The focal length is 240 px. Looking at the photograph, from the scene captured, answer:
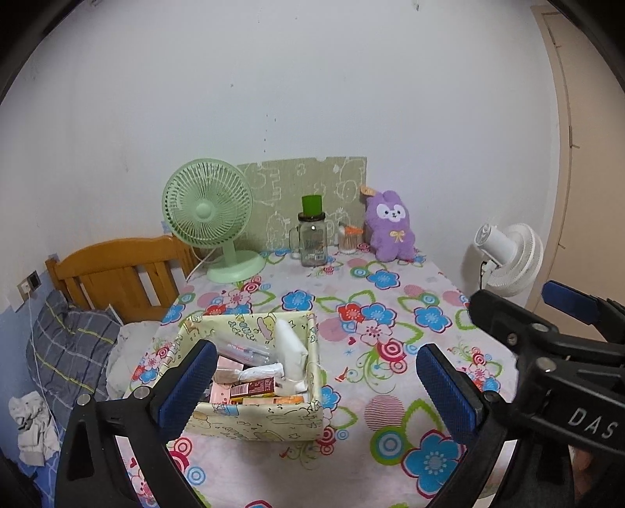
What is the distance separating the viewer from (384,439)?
245 mm

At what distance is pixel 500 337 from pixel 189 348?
0.362 meters

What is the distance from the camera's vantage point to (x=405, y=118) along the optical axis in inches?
23.76

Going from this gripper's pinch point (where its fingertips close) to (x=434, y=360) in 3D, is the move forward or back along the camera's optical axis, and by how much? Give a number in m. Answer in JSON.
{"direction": "back", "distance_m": 0.038}

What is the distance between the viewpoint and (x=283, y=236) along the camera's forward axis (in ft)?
2.514

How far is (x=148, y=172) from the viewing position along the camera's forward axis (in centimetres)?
59.9

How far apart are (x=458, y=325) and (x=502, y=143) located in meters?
0.803

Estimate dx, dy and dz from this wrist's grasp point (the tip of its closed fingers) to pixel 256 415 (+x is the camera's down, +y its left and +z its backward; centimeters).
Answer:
(11.0, 6.0, -7.9)

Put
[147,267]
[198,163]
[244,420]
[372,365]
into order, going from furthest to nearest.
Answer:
[147,267] > [198,163] > [372,365] > [244,420]

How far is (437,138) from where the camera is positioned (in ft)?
2.091

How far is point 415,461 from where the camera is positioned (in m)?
0.209

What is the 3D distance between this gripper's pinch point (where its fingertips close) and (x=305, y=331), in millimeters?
200

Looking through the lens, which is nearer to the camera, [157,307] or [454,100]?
[454,100]

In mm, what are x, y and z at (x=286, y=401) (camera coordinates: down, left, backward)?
(143, 32, -242)

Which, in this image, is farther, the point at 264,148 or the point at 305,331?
the point at 264,148

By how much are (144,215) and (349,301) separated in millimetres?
727

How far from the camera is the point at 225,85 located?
0.509 m

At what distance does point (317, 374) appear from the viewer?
0.242 m

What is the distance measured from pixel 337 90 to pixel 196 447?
0.866 meters

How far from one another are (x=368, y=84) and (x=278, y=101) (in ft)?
0.906

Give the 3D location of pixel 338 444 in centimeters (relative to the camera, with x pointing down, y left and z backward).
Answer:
(21.5, -2.9, -24.8)

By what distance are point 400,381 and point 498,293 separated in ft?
2.176

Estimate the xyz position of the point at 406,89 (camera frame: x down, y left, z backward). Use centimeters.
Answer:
(-57.9, -28.6, -55.2)

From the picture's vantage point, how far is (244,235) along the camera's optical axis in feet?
2.464

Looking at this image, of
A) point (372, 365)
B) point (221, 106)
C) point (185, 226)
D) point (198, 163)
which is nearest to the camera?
point (372, 365)

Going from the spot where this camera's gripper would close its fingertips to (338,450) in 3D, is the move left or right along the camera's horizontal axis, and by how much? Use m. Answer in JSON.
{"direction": "right", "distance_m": 0.029}

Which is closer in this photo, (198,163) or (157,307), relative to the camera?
(198,163)
